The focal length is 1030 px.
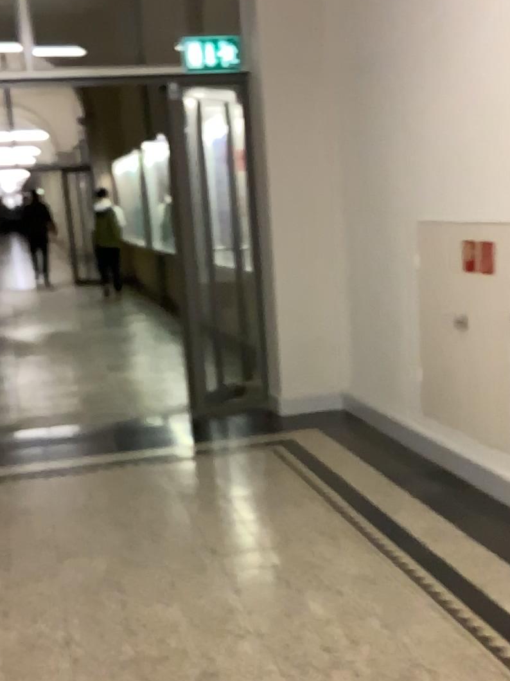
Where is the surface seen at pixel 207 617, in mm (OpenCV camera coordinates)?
(-167, 949, 3506)

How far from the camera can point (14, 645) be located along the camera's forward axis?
132 inches

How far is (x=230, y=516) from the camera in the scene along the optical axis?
4.68m

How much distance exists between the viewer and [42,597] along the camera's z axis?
3778 mm

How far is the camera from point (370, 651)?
3.14 m

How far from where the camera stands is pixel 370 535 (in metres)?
4.27

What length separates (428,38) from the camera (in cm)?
487

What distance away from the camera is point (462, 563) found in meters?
3.85

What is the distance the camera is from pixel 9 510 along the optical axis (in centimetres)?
493

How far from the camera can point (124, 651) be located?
327 centimetres
